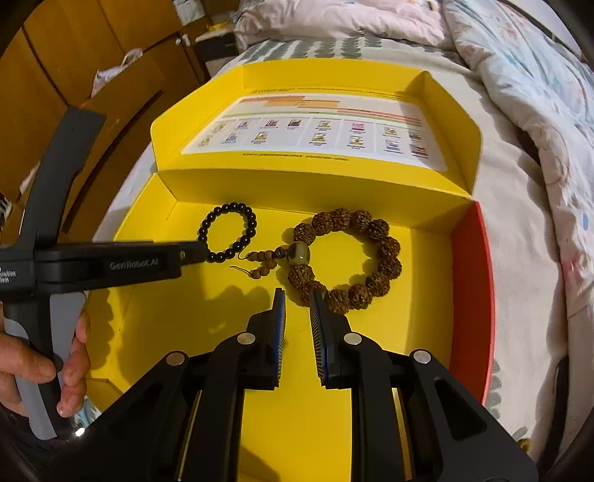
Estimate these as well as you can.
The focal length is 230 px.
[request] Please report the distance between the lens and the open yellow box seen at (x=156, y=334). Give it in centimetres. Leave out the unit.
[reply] 18.1
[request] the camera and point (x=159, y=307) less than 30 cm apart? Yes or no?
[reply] yes
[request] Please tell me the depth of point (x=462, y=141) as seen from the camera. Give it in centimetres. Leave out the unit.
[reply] 15.6
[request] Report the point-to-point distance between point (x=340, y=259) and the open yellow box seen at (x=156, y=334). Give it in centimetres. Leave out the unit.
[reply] 19.0
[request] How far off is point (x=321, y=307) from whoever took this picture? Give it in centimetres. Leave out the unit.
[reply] 10.2
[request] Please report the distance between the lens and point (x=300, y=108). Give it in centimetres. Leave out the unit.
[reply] 26.3
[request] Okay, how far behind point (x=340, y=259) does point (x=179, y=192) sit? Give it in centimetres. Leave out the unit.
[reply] 5.9
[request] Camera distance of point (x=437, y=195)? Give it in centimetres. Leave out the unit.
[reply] 15.7
